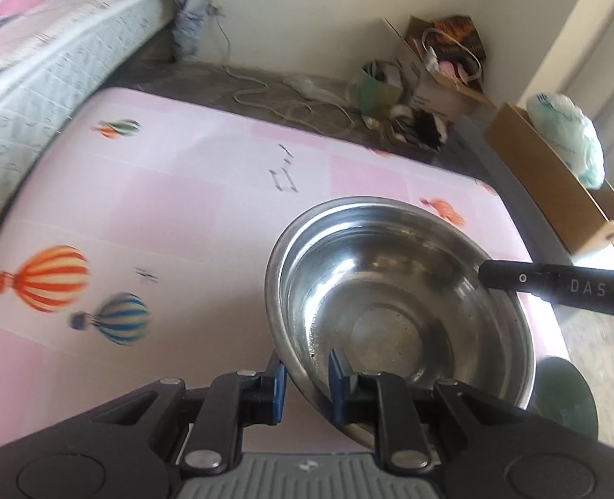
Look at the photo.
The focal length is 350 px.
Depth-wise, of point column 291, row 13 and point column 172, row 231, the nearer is point column 172, row 231.
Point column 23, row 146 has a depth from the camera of 0.503 m.
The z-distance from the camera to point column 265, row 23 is 1.368 m.
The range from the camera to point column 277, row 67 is 1.543 m.
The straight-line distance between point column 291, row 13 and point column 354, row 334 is 1.609 m.
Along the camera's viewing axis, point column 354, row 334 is 0.190 m out.
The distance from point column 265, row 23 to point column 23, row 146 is 1.257 m.
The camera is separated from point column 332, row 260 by 0.202 m.
